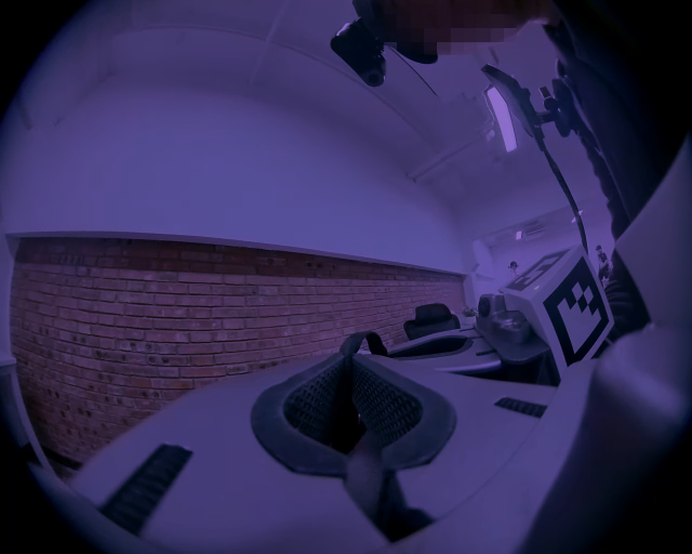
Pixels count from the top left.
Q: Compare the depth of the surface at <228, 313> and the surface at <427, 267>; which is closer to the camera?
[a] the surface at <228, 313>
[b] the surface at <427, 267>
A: [a] the surface at <228, 313>
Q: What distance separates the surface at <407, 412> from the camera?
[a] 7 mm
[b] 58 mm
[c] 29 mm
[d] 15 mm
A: [b] 58 mm
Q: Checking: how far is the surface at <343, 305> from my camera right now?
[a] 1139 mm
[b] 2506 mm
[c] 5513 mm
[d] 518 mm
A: [a] 1139 mm
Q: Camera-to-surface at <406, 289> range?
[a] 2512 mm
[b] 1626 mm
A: [b] 1626 mm
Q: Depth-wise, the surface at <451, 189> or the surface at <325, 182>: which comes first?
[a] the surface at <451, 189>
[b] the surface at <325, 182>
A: [b] the surface at <325, 182>
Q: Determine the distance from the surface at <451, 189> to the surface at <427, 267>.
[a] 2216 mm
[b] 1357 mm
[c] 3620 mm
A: [a] 2216 mm
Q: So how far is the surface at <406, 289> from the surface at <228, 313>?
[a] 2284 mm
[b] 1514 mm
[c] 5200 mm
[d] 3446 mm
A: [b] 1514 mm
